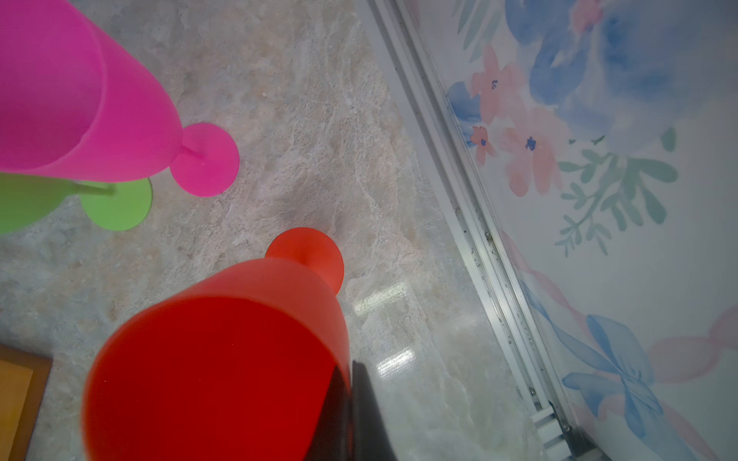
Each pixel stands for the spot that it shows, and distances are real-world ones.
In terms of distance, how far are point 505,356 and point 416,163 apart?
24.2 cm

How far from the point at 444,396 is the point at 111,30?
0.535 m

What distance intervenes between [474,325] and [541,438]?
0.158 meters

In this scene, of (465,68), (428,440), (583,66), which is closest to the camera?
(583,66)

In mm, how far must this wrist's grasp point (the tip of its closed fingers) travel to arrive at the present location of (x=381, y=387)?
245

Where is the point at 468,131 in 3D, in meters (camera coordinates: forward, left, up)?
(0.331, -0.153, 0.119)

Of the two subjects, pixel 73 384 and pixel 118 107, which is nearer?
pixel 118 107

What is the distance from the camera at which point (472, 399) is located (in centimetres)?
30.9

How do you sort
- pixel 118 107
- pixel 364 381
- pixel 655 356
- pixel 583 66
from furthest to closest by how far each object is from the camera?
pixel 655 356
pixel 583 66
pixel 118 107
pixel 364 381

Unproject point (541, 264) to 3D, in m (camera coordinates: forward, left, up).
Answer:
(0.300, -0.224, -0.037)

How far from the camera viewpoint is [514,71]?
231 mm

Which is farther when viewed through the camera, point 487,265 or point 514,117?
point 487,265

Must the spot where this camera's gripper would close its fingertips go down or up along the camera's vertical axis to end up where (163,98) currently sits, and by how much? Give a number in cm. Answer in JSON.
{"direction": "up", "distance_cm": 13.1}

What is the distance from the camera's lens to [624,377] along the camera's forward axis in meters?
0.252

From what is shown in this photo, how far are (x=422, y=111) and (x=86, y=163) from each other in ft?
0.994

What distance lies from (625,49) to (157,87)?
0.286 meters

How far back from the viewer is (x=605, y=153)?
0.186 meters

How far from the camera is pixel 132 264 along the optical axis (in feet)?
0.937

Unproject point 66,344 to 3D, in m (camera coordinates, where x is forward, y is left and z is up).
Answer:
(0.285, 0.312, -0.118)

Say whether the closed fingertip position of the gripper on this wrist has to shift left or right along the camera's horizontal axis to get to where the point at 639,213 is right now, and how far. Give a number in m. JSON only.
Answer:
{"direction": "right", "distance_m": 0.205}

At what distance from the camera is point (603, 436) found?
320 mm

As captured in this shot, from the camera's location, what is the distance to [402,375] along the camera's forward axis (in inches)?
11.98

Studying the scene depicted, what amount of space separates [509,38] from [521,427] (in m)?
0.396

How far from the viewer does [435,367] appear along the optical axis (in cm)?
30.6

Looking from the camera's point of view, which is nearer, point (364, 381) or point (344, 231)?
point (364, 381)

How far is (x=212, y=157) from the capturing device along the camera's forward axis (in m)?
0.283

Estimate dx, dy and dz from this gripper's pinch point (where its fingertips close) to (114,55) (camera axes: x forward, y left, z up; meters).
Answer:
(0.033, 0.114, 0.132)
